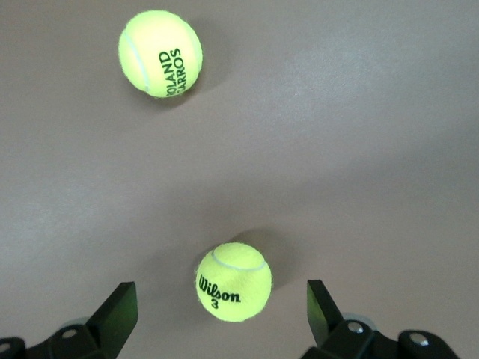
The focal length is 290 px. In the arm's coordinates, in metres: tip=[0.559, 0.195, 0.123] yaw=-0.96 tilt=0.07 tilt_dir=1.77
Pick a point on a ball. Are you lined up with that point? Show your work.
Ball: at (160, 52)
Going straight down, the gripper lands at: (237, 229)
Error right in the image ~ -0.052 m
Error up in the image ~ 0.150 m
Image right, in the arm's axes = (cos(yaw), sin(yaw)) = (cos(-0.96), sin(-0.96)) = (0.574, -0.819)
Image up, in the arm's axes = (-sin(yaw), cos(yaw)) = (0.819, 0.574)
Move = error right * image right + error up * image up = -0.052 * (0.574, -0.819) + 0.150 * (0.819, 0.574) = (0.093, 0.129) m
Target = tip + move = (0.559, 0.195) + (0.093, 0.129) = (0.652, 0.324) m
Length of the move = sqrt(0.093**2 + 0.129**2) = 0.159 m
Lined up (within 0.02 m)? 0.159 >= 0.02, so no
